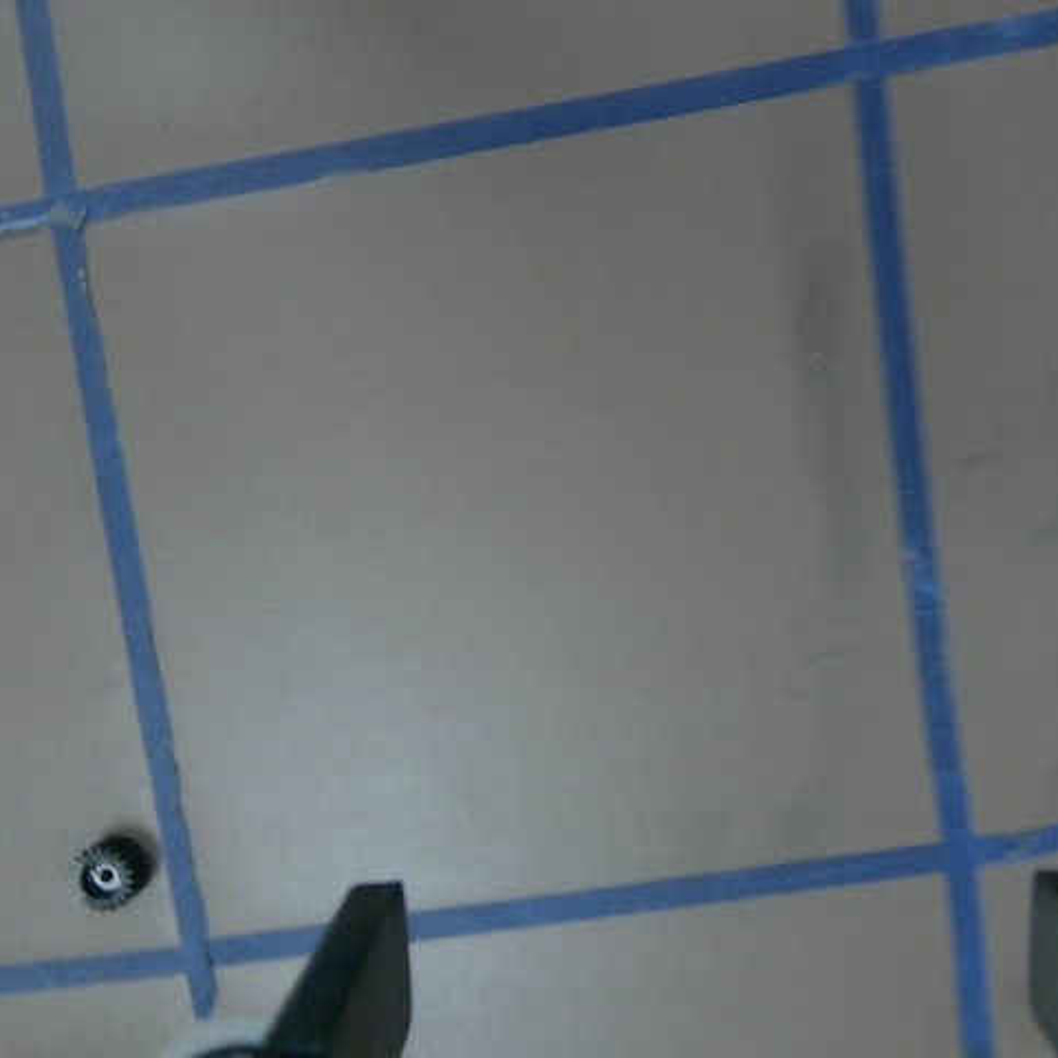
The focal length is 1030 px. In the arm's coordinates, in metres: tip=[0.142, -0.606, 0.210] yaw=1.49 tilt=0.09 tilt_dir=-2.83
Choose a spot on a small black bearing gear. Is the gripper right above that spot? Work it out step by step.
Small black bearing gear: at (115, 865)
Going straight down, the gripper lands at: (693, 673)
Gap right in the picture ≈ -0.211 m
Gap up in the picture ≈ -0.066 m
Picture right, in the arm's axes = (cos(yaw), sin(yaw)) = (cos(1.49), sin(1.49)) = (0.081, 0.997)
Picture up, in the arm's axes = (-sin(yaw), cos(yaw)) = (-0.997, 0.081)
Move = gap right × picture right + gap up × picture up = -0.211 × (0.081, 0.997) + (-0.066) × (-0.997, 0.081) = (0.049, -0.216) m
New position = tip + move = (0.142, -0.606) + (0.049, -0.216) = (0.191, -0.822) m
Length of the move = √(0.049² + (-0.216)²) = 0.221 m
Lined up (within 0.02 m)? 0.221 ≥ 0.02, so no
